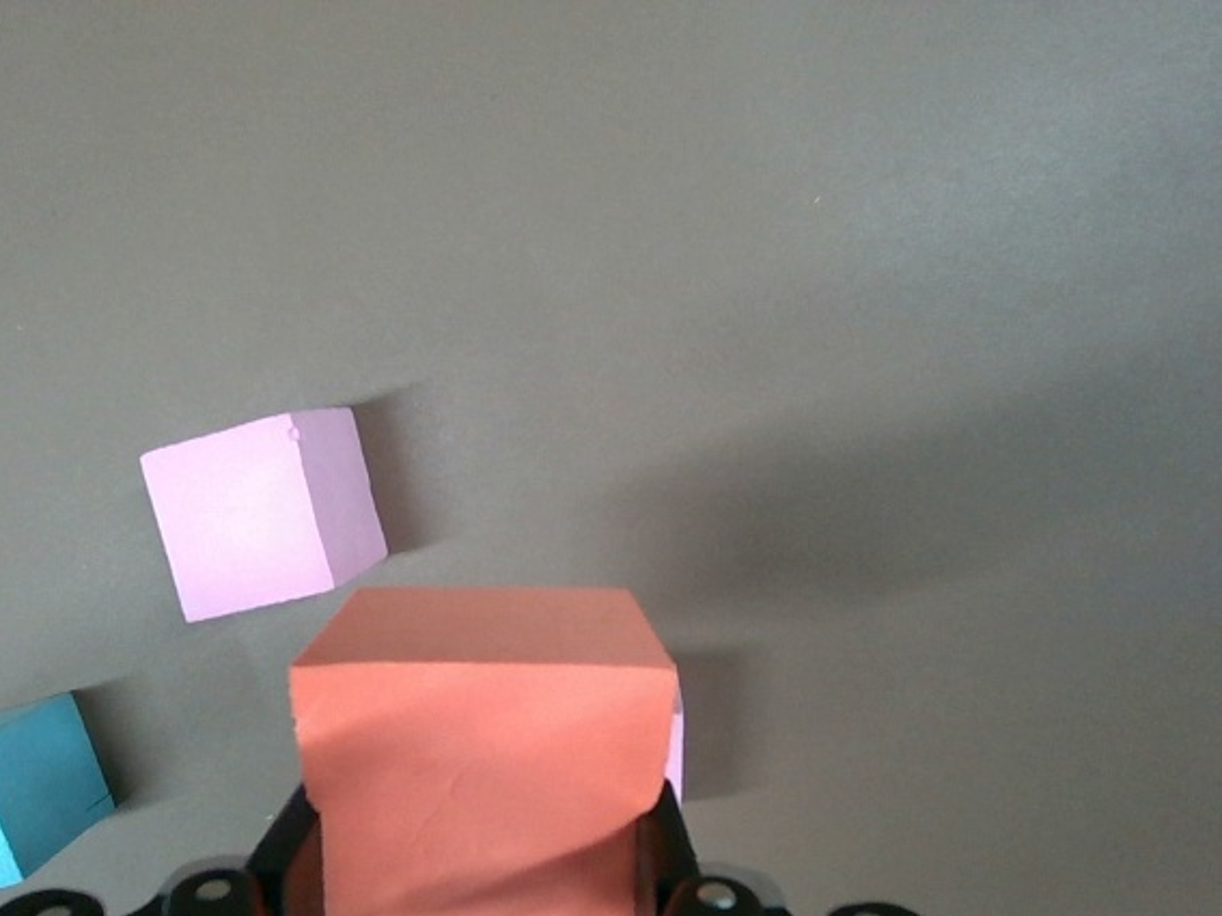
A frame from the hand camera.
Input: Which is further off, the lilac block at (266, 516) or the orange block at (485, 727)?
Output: The lilac block
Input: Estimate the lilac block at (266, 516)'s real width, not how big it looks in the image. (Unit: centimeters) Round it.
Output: Around 8 centimeters
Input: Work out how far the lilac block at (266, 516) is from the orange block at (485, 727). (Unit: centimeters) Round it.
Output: Around 18 centimeters
